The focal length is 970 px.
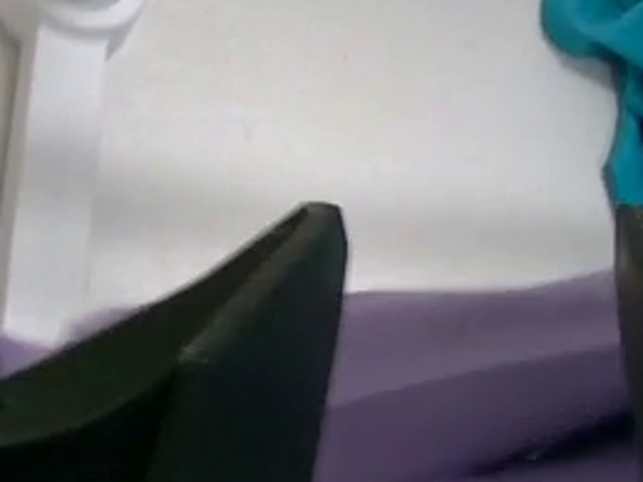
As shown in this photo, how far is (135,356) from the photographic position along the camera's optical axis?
9.4 cm

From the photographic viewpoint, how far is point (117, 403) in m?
0.08

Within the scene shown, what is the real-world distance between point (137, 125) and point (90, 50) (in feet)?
0.13

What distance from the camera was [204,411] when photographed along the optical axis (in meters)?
0.09

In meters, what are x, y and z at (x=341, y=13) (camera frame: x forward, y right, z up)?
(0.522, 0.010, 0.122)

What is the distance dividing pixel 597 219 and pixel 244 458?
0.48m

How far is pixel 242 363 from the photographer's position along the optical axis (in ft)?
0.34

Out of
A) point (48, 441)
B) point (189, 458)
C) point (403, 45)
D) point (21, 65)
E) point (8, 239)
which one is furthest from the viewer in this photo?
point (403, 45)

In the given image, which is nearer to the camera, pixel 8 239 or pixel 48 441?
pixel 48 441

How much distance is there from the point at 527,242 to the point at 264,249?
0.41 m

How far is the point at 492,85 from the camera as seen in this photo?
21.82 inches

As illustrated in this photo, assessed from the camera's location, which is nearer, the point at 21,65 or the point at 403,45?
the point at 21,65

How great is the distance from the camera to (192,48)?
47.1 centimetres

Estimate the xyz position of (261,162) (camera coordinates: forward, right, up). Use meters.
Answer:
(0.465, -0.027, 0.037)

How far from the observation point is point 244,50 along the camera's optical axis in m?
0.48

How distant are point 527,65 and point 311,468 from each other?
47.4cm

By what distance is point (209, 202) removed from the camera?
44.6cm

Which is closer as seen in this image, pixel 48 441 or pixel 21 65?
pixel 48 441

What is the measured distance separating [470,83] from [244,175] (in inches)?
6.28

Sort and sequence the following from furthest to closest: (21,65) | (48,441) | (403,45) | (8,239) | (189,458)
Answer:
(403,45) > (21,65) > (8,239) > (189,458) > (48,441)

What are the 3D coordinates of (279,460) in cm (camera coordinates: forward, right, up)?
(12.0, -0.4, -2.5)

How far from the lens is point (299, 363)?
0.422ft

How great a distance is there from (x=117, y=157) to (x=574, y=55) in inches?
12.04
